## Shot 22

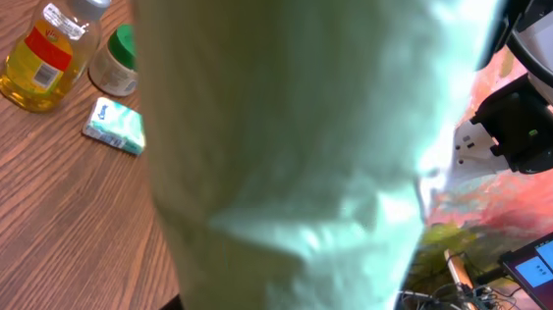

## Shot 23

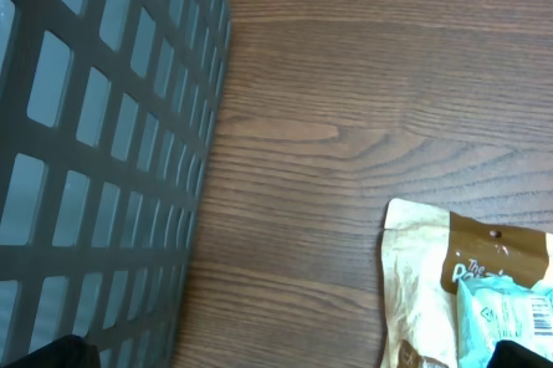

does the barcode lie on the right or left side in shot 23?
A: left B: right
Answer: B
